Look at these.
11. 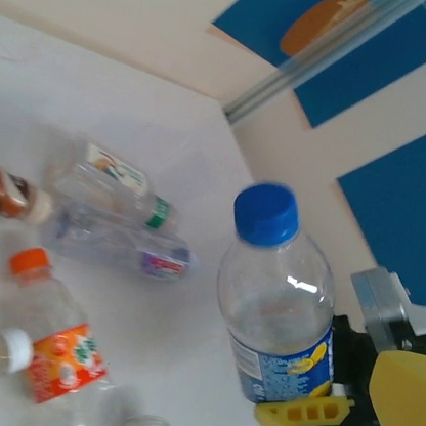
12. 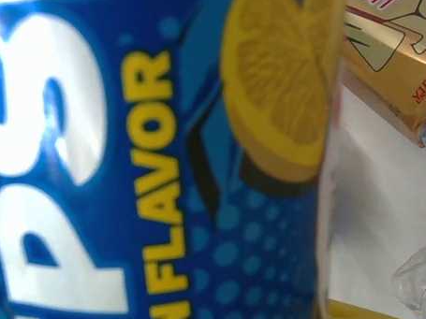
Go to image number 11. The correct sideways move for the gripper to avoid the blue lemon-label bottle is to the left.
